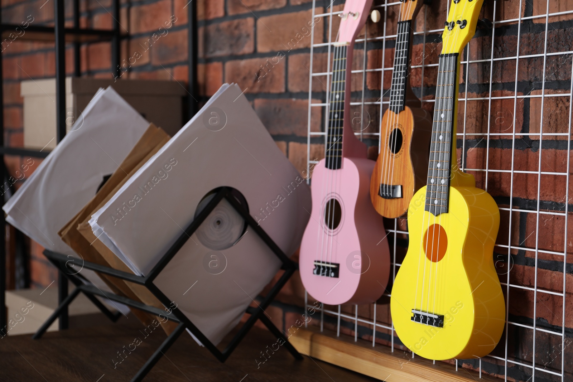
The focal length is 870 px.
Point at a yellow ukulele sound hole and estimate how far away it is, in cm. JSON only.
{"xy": [435, 243], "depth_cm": 114.3}
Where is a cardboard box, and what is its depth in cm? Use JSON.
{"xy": [83, 91], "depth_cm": 159.2}
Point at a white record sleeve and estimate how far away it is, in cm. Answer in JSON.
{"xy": [177, 203], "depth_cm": 120.3}
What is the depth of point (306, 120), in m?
1.463
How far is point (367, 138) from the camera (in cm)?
134.0
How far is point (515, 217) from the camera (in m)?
1.159
